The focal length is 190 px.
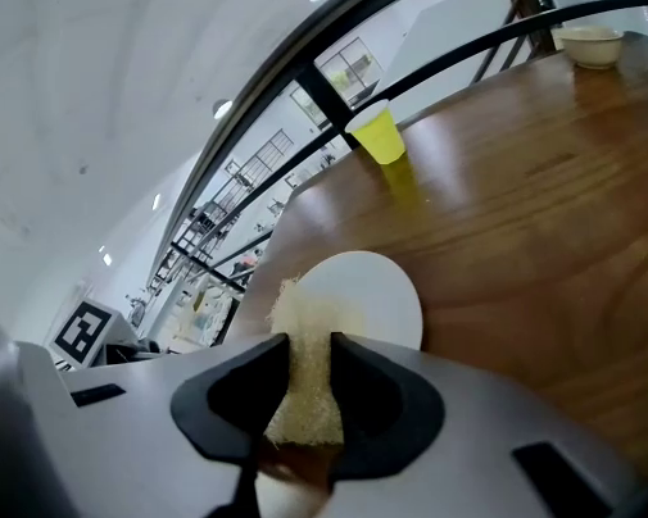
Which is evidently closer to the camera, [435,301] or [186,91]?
[435,301]

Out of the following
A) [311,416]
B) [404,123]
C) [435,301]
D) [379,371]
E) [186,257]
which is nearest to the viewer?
[379,371]

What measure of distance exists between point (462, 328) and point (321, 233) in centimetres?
21.3

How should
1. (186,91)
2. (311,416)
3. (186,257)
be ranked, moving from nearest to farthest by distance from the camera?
(311,416) < (186,257) < (186,91)

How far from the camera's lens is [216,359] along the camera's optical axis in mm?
68

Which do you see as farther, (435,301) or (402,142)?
(402,142)

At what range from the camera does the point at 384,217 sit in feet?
0.71

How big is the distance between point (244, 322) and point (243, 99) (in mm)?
513

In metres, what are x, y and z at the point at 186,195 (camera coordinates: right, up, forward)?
(-0.589, 0.267, 0.688)

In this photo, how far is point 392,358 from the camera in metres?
0.07

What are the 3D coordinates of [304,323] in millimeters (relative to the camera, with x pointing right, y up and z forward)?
(-11, -38, 109)

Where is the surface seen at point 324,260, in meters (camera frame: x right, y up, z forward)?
(0.000, -0.003, 0.245)

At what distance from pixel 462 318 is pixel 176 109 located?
15.192 feet

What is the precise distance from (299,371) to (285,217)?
0.36 metres

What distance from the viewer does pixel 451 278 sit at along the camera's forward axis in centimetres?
13.5

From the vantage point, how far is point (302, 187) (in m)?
0.46

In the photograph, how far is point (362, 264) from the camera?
7.48 inches

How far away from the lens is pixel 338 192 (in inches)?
12.69

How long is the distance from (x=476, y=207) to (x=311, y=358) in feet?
0.59

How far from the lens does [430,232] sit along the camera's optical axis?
168mm

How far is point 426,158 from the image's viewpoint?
0.22 meters

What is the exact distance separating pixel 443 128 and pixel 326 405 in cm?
35.1
